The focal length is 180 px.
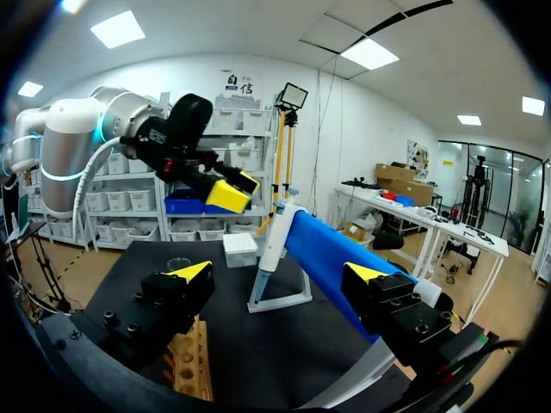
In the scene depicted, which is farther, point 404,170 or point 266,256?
point 404,170

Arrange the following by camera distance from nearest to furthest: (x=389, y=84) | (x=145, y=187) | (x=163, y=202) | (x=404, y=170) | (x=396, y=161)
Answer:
(x=163, y=202)
(x=145, y=187)
(x=389, y=84)
(x=404, y=170)
(x=396, y=161)

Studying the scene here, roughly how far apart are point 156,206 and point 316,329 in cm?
206.5

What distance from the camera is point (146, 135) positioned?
181 mm

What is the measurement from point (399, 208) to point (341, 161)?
143.9 cm

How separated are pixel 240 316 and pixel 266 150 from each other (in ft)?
6.594

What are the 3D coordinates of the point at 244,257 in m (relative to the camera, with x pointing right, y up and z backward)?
(-0.111, -0.182, -0.559)

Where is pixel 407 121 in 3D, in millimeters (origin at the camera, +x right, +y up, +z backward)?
(2950, 1831, -3116)

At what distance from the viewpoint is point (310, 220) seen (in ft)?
0.836

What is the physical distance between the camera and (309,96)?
2.340 m

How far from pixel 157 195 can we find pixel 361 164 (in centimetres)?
304.5

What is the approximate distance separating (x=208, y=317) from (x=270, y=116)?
1.838m

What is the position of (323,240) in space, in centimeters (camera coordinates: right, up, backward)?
(5.3, -4.8, -21.3)

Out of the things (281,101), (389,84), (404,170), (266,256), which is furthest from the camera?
(404,170)

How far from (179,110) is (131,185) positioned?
240.7 centimetres

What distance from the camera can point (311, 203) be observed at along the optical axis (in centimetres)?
271.8

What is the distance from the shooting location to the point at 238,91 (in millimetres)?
2037

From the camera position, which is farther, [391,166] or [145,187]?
[391,166]

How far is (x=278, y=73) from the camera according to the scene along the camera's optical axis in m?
2.124

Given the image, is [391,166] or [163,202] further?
[391,166]

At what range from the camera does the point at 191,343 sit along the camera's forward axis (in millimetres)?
189

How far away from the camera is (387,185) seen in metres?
2.854

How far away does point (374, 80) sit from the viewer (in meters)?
2.251
